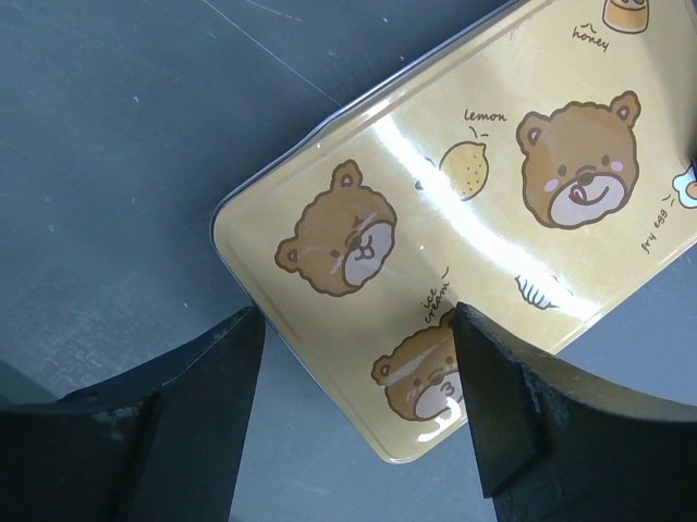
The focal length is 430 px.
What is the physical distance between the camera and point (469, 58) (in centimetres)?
13.5

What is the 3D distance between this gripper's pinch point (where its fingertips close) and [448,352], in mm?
35

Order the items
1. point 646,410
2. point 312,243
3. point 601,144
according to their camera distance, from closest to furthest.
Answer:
1. point 646,410
2. point 312,243
3. point 601,144

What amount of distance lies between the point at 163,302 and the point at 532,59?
16.2 centimetres

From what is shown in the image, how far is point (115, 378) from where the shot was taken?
8.7cm

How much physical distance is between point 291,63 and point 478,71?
75mm

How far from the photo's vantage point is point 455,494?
23.4cm

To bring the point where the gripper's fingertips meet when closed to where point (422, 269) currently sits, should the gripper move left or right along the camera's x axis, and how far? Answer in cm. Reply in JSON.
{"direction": "right", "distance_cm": 2.2}

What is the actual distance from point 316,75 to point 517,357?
0.135 metres

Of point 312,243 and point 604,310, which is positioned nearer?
point 312,243

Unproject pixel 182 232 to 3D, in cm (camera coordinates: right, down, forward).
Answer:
(-6.8, -1.2, 16.8)

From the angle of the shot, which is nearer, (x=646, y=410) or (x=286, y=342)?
(x=646, y=410)

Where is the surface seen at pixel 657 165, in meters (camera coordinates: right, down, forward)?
(0.116, -0.037, 0.161)

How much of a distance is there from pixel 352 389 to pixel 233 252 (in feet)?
0.198

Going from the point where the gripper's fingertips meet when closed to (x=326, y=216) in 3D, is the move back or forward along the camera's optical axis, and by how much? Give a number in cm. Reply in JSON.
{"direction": "back", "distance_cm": 1.9}

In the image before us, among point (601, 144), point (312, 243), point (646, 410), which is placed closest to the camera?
point (646, 410)

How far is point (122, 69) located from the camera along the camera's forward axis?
0.152 meters

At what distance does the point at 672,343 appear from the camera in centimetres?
26.6

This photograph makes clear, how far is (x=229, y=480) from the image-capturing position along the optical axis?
11.3cm

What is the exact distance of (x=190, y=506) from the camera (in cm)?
8.8

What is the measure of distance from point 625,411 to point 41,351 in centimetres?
18.7

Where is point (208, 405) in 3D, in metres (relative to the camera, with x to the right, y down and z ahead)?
(-0.034, 0.033, 0.098)

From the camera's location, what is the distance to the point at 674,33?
15.4 centimetres

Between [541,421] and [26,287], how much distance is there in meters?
0.174

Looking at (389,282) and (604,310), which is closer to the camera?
(389,282)

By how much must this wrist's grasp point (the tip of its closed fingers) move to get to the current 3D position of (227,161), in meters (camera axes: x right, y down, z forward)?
(-0.051, -0.059, 0.019)

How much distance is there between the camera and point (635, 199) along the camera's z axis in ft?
0.526
